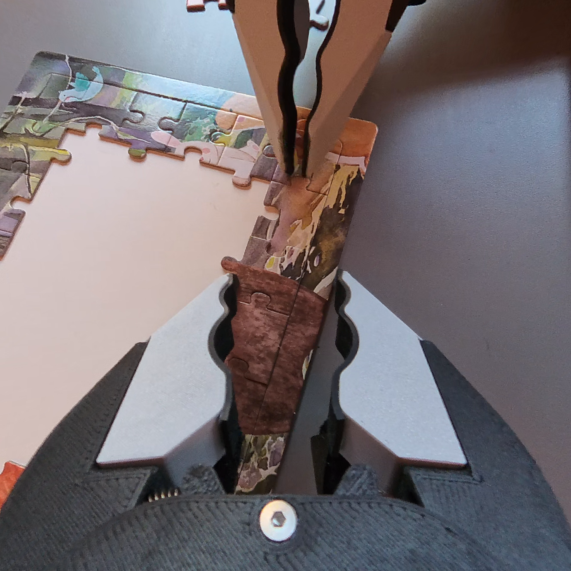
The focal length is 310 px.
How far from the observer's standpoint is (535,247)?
6.11 inches

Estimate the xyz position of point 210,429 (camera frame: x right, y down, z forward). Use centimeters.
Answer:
(-1.7, 3.2, 6.7)

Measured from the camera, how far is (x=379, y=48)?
0.125 m

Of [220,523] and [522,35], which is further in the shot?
[522,35]

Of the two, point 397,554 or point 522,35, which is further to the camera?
point 522,35

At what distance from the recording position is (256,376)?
14.6 centimetres

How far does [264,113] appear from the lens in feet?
0.500

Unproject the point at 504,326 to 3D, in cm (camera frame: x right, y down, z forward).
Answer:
(10.4, 2.0, 14.6)

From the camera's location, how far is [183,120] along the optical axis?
7.33 inches

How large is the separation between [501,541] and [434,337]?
0.106 meters

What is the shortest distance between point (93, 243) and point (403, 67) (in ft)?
0.657

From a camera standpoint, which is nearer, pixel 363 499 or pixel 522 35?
pixel 363 499

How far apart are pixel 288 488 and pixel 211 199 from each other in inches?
5.81

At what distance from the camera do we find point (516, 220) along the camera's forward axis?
160mm

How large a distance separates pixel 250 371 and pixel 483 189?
0.151m

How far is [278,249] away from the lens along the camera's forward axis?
163 mm

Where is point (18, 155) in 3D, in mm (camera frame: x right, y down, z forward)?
(-154, -74, 186)

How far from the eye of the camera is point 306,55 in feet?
0.638

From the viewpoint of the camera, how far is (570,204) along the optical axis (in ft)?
0.525

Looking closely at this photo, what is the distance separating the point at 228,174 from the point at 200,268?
5.6 centimetres

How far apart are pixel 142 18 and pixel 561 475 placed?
335 millimetres
